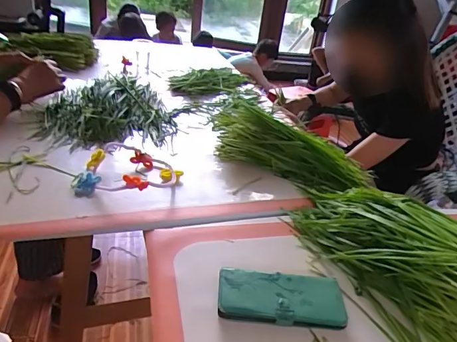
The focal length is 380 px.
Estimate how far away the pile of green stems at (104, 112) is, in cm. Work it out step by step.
Opposite edges: (31, 136), (177, 130)
True size ~ 34.1 cm
Size in pixels = sqrt((177 - 31)**2 + (136 - 130)**2) = 146 px
Distance = focal length * true size / size in pixels = 380 * 34.1 / 146 = 88.8 cm
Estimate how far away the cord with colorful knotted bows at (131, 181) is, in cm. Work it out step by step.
Opposite edges: (71, 185), (183, 172)
True size ~ 20.8 cm
Size in pixels = sqrt((183 - 71)**2 + (185 - 172)**2) = 113 px
Distance = focal length * true size / size in pixels = 380 * 20.8 / 113 = 69.9 cm
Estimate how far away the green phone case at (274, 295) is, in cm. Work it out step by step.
Opposite edges: (218, 293), (344, 304)
True size ~ 16.5 cm
Size in pixels = sqrt((344 - 218)**2 + (304 - 293)**2) = 126 px
Distance = focal length * true size / size in pixels = 380 * 16.5 / 126 = 49.8 cm
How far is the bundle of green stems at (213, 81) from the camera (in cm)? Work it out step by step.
Opposite edges: (168, 85), (248, 79)
True size ~ 25.7 cm
Size in pixels = sqrt((248 - 168)**2 + (85 - 79)**2) = 80 px
Distance = focal length * true size / size in pixels = 380 * 25.7 / 80 = 122.1 cm
